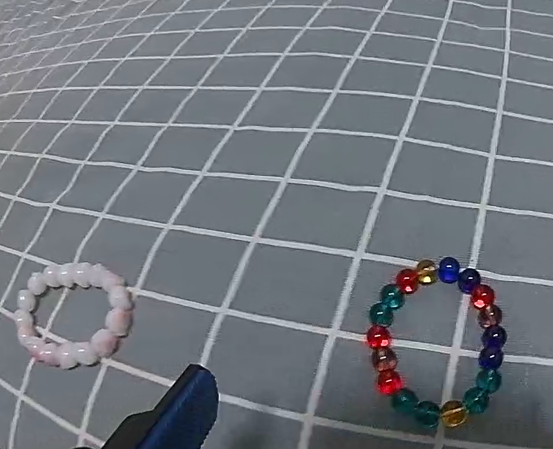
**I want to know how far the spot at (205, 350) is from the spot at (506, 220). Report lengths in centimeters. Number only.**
14.8

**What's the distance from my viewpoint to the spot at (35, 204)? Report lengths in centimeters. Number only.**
26.5

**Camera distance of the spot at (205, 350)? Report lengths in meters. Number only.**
0.178

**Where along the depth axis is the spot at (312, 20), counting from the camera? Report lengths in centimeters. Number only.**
31.2

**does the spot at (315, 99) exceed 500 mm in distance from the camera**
no

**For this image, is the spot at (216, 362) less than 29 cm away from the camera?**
yes

